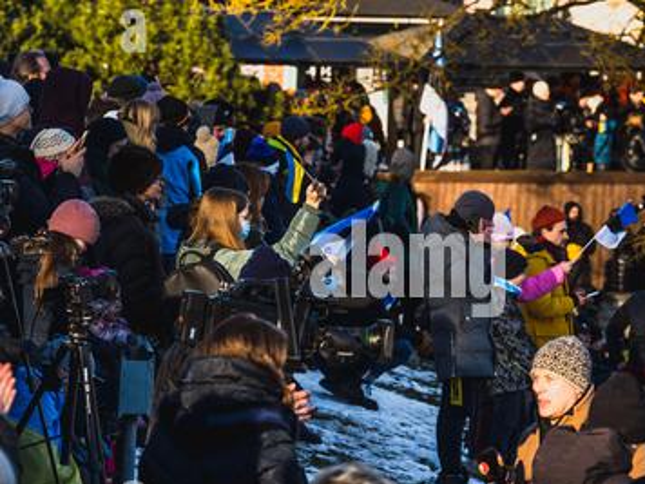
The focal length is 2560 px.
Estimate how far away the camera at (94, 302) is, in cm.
976.6
